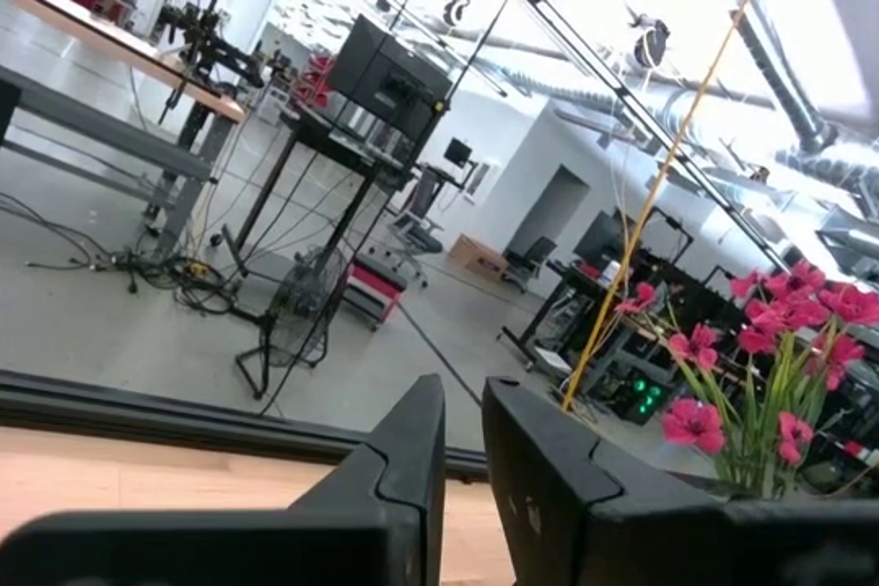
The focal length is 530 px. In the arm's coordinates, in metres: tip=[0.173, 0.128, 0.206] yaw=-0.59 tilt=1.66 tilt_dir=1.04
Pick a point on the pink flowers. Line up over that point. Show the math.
Pink flowers: pixel (765, 337)
Where the gripper would land: below the picture
Gap right in the picture ≈ 0.263 m
Gap up in the picture ≈ 0.279 m
Picture right, in the arm's axes = (cos(yaw), sin(yaw)) = (cos(-0.59), sin(-0.59)) = (0.831, -0.556)
Picture up, in the arm's axes = (-sin(yaw), cos(yaw)) = (0.556, 0.831)
Move = gap right × picture right + gap up × picture up = 0.263 × (0.831, -0.556) + 0.279 × (0.556, 0.831) = (0.374, 0.086) m
Target = tip + move = (0.173, 0.128) + (0.374, 0.086) = (0.547, 0.214) m
Distance to move = √(0.374² + 0.086²) = 0.384 m
Lined up already (within 0.02 m)? 0.384 ≥ 0.02, so no
